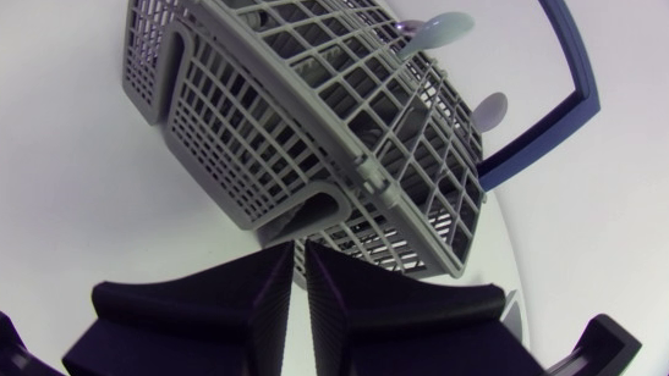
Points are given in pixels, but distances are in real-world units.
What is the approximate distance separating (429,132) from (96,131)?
0.205m

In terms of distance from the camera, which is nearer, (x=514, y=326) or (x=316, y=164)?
(x=316, y=164)

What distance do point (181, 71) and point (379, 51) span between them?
0.325 feet

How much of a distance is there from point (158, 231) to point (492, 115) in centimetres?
23.6

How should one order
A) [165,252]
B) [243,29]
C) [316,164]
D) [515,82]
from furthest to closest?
[515,82] → [165,252] → [316,164] → [243,29]

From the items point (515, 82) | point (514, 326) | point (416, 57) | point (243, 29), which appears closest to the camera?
point (243, 29)

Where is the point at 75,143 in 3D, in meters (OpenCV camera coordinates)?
(-0.167, -0.027, 0.120)

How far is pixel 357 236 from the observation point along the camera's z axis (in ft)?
0.401

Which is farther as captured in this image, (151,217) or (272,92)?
(151,217)

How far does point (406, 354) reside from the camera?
1.61 inches

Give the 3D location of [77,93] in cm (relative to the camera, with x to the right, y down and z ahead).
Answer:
(-18.3, -6.7, 12.7)

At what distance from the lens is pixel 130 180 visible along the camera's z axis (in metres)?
0.141

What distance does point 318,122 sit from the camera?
8.8 centimetres

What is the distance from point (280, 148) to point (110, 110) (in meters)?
0.142

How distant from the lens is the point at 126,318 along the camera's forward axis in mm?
34

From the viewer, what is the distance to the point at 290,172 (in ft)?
0.391

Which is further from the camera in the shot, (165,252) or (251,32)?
(165,252)

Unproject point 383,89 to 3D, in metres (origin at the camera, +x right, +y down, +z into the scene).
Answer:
(0.022, -0.042, 0.115)

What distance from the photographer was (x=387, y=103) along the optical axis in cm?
11.7

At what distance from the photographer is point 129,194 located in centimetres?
13.8

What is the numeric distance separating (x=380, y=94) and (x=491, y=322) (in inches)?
3.85

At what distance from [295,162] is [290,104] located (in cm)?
2.9

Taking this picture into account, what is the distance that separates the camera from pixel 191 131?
0.450 ft
